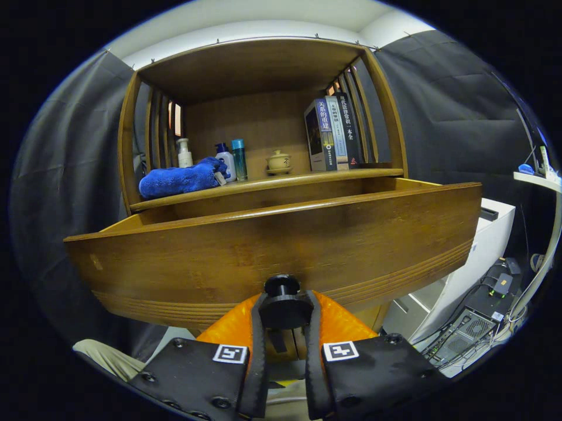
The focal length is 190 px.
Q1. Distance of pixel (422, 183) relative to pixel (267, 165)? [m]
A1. 0.511 m

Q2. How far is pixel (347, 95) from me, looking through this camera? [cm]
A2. 44.2 cm

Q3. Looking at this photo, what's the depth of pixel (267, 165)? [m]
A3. 0.656 m

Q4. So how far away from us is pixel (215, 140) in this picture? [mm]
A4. 616 mm

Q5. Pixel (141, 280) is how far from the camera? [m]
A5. 0.136 m

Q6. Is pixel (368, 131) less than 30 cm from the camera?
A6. no

